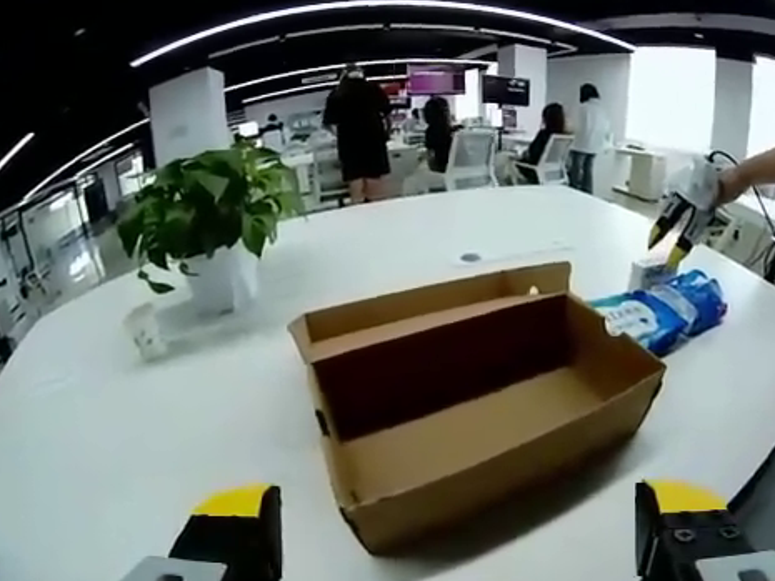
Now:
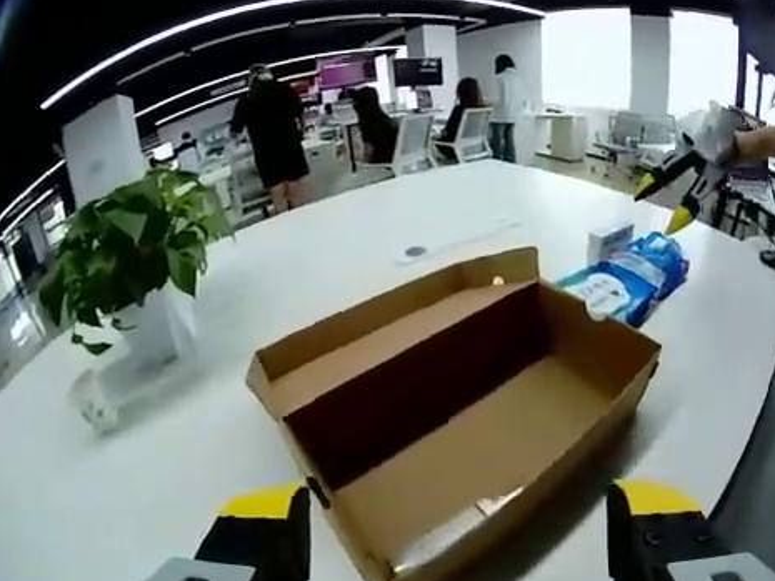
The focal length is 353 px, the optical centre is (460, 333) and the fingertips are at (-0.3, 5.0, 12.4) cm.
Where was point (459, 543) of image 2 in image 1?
[429, 485]
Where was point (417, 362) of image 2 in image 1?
[442, 342]
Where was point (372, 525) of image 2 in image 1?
[365, 472]
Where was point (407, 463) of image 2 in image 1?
[414, 430]
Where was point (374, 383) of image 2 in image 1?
[400, 351]
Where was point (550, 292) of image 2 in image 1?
[576, 305]
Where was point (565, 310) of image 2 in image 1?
[587, 324]
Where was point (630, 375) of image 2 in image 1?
[629, 385]
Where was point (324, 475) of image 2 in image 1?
[333, 417]
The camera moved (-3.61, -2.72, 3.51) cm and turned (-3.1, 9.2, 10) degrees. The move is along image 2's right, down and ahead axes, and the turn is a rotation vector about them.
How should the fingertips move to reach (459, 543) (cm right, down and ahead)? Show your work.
In image 1: (429, 485)
Lens distortion: too large to triangulate
Estimated depth: about 17.2 cm
Right of the camera: about -0.1 cm
Down from the camera: about 11.8 cm
Offset = (right, down, depth) - fingertips = (-0.1, 11.8, 17.2) - (-0.3, 5.0, 12.4) = (0.2, 6.8, 4.8) cm
Would closing now pinch that exact spot? no
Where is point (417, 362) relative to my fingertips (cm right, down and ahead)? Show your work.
In image 1: (442, 342)
Lens distortion: small
Corrected for the turn = (442, 342) rotated by (3.1, -9.2, -10) degrees = (385, 331)
Shift in x = 385 - 417 = -32 px
Pixels from centre = 385 - 460 = -75 px
Depth = (focal length * move right - pixels from centre * move ahead) / shift = (353 * (-3.61) - (-75) * 3.51) / (-32) = (-1274.33 - (-263.25)) / (-32) = -1011.08 / (-32) = 31.6 cm
Right of the camera = (x - centre x) * depth / focal length = (417 - 460) * 31.6 / 353 = -3.8 cm
Down from the camera = (y - centre y) * depth / focal length = (362 - 333) * 31.6 / 353 = 2.6 cm
Offset = (right, down, depth) - fingertips = (-3.8, 2.6, 31.6) - (-0.3, 5.0, 12.4) = (-3.5, -2.4, 19.2) cm
Would closing now pinch that exact spot? no
